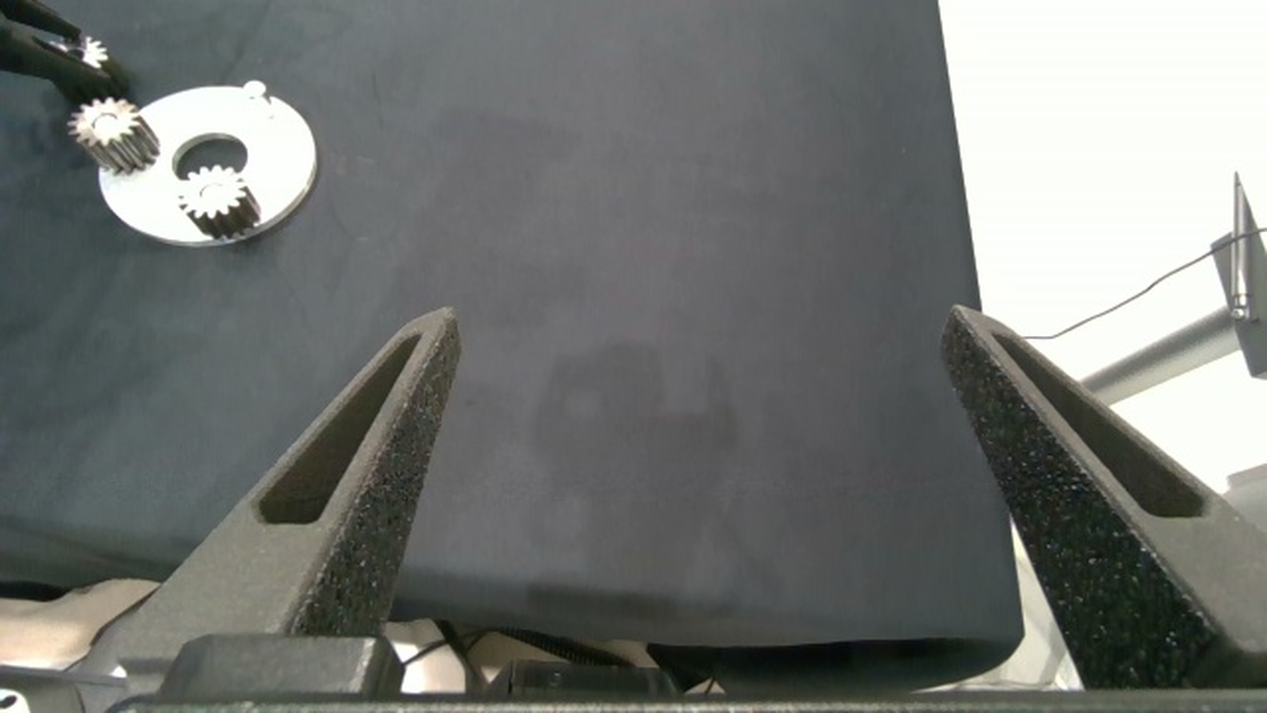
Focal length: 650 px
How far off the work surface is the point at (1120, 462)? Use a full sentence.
The point at (1120, 462) is 32.3 centimeters above the work surface.
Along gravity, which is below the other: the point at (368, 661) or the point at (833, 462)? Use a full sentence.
Of the point at (368, 661) and the point at (833, 462), the point at (833, 462) is lower.
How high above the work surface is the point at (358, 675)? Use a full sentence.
Relative to the work surface, the height of the point at (358, 675) is 33.1 centimeters.
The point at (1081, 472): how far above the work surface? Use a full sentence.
Relative to the work surface, the height of the point at (1081, 472) is 32.5 centimeters.
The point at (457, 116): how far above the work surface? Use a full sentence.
The point at (457, 116) is 0.0 centimeters above the work surface.
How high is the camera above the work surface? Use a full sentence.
The camera is 40.1 centimeters above the work surface.
